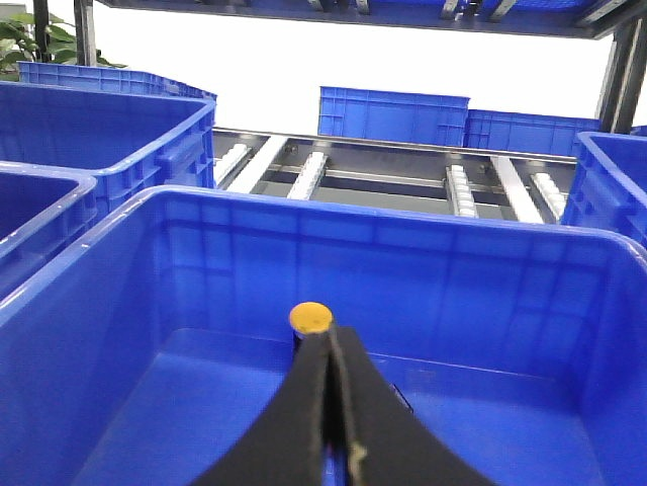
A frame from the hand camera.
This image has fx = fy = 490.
Tell me the distance between the spot at pixel column 143, row 317 and the spot at pixel column 546, row 35. Use m. Reply in plain English.

1.341 metres

Is the spot at pixel column 453, row 174 in front of the spot at pixel column 383, row 389, as seen from the camera? Yes or no?

No.

Where along the depth axis is the spot at pixel column 116, row 391, counting from the camera? Use m. Reply in plain English.

Roughly 0.412 metres from the viewpoint.

How far do you reckon the spot at pixel column 453, row 174 is from the spot at pixel column 383, row 389? Use m. Reply in plain English.

Roughly 0.889 metres.

Guess how far the spot at pixel column 521, row 349 is from the lens. Use m. Reply in plain English.

Maybe 0.459 metres.

Is the spot at pixel column 143, row 317 or is the spot at pixel column 546, row 35 the farther one from the camera? Reply in plain English.

Probably the spot at pixel column 546, row 35.

Tell me the distance between the spot at pixel column 116, row 391 and the spot at pixel column 292, row 272. Use m. Reply in plain English.

It's about 0.177 metres.

Give me the depth of the spot at pixel column 292, row 272. Use m. Reply in plain English.

It's about 0.464 metres away.

